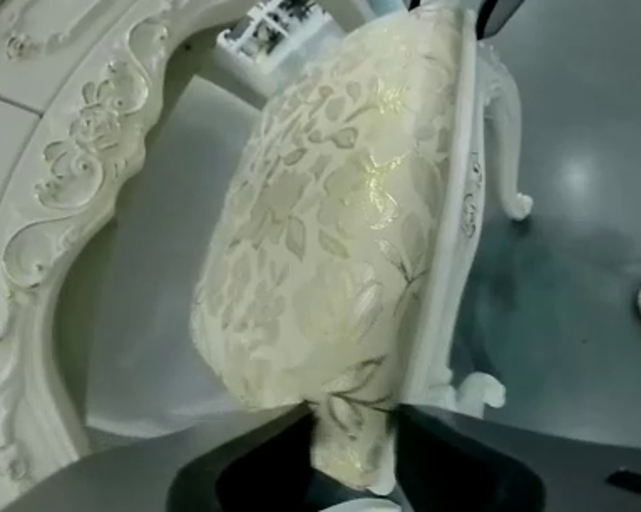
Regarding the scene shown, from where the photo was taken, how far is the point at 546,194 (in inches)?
14.82

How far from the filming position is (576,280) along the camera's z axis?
29.9cm

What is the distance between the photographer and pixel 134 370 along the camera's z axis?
1.579ft

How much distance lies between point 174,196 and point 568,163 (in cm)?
86.6

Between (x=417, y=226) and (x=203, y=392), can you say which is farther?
(x=203, y=392)

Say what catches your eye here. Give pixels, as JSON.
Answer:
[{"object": "stool", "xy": [335, 201]}]

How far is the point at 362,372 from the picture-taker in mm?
88

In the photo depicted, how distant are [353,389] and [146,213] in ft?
2.068

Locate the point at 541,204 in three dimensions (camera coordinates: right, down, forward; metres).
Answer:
(0.418, -0.110, 0.380)

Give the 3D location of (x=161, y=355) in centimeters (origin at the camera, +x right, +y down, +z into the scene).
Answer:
(-38.0, 22.4, 52.7)

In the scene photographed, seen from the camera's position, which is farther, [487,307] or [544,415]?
[487,307]

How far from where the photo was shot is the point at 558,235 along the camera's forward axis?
34.3 cm

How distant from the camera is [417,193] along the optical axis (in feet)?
0.320

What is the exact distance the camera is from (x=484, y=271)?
430mm

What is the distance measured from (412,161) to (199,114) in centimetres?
72.1

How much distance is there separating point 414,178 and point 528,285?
0.427 m

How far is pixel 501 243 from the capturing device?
16.61 inches

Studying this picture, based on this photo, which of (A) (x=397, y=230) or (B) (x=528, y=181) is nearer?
(A) (x=397, y=230)
